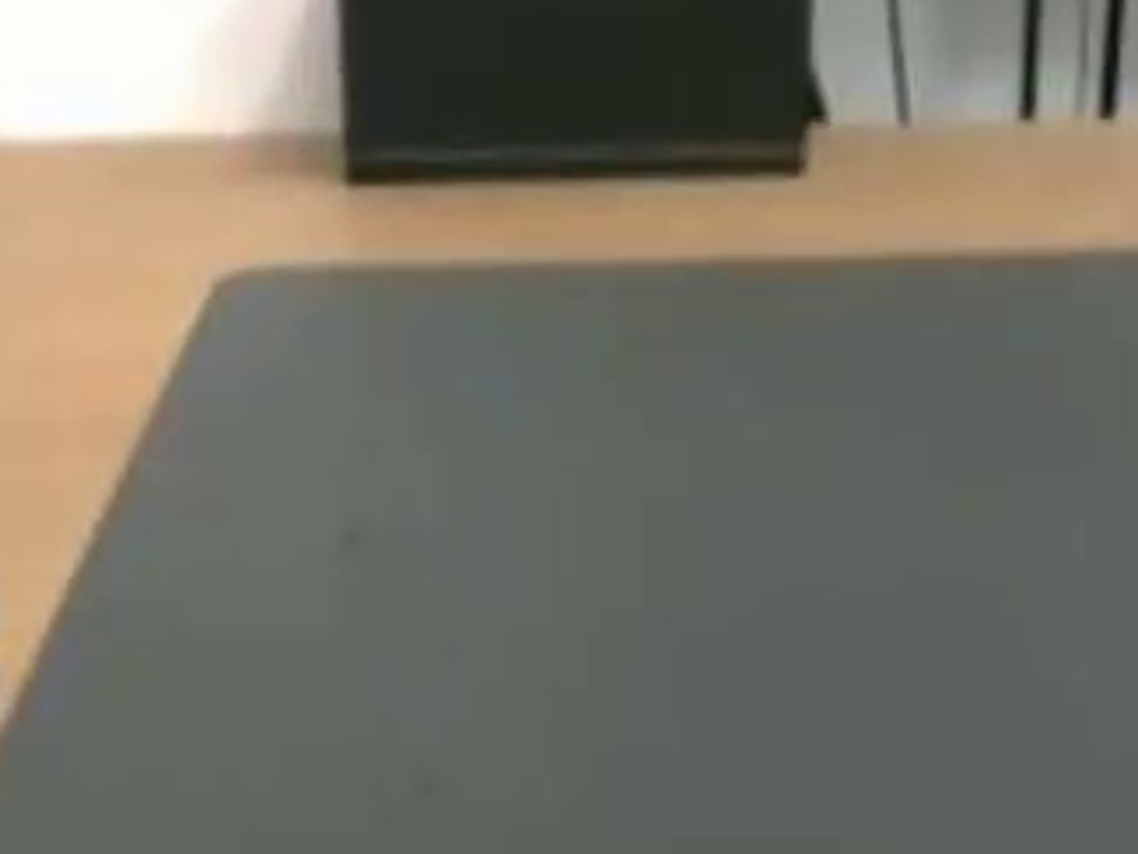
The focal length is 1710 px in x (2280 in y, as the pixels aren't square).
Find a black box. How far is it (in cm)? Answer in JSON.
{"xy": [544, 26], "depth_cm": 72.7}
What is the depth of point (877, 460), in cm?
45.0
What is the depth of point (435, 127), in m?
0.738
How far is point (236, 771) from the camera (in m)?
0.326
